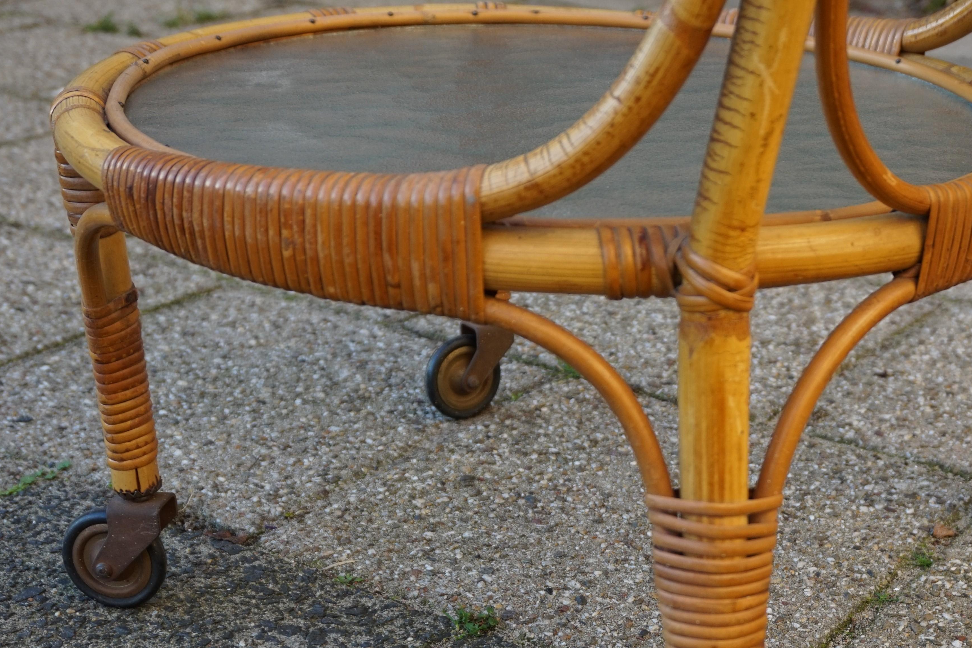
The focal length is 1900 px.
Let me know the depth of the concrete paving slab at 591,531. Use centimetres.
99.9 cm
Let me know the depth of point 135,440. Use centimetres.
90.4 cm
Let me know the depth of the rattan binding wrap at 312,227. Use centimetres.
72.5 cm
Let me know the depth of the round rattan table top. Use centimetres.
89.1 cm
